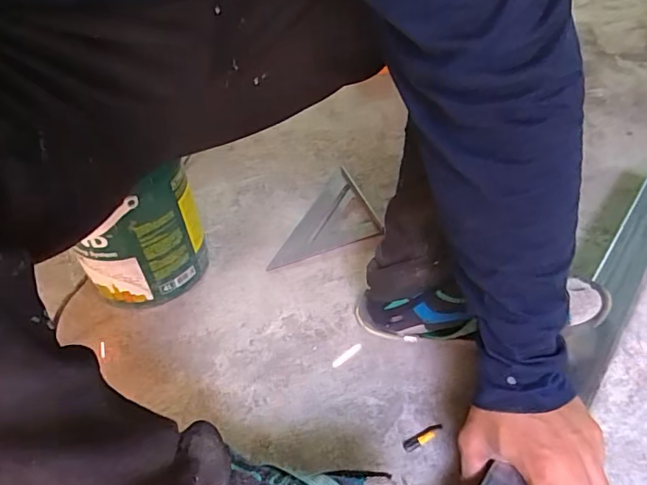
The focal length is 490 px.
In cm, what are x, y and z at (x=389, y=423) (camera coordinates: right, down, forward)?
(6.9, 18.8, 51.9)

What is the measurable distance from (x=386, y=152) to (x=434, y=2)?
60.7 centimetres

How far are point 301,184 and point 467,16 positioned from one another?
564 mm

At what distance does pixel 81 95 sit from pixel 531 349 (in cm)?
38.2

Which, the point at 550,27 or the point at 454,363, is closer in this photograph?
the point at 550,27

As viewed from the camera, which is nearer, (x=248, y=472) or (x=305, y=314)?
(x=248, y=472)

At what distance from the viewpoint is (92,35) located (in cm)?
28.3

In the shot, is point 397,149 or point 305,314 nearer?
point 305,314

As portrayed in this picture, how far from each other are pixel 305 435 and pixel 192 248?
283 mm

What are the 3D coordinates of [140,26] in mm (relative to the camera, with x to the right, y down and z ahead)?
(-114, -135, 305)

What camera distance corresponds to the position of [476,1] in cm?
28.0

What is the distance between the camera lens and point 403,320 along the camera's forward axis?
56.9cm

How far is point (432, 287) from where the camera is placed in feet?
1.75

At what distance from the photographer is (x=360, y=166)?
33.91 inches

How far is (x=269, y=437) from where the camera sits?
52.0cm

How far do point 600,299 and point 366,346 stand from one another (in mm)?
257

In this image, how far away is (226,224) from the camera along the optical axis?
30.60 inches

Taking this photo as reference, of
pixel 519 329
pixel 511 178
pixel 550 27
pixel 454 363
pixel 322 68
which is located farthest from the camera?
pixel 454 363

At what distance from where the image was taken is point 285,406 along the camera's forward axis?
21.41 inches

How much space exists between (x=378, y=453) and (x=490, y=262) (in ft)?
0.76

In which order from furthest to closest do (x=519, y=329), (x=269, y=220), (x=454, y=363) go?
1. (x=269, y=220)
2. (x=454, y=363)
3. (x=519, y=329)

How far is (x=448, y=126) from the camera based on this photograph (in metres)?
0.36

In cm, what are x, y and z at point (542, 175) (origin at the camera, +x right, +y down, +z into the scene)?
(15.3, -4.7, 34.3)
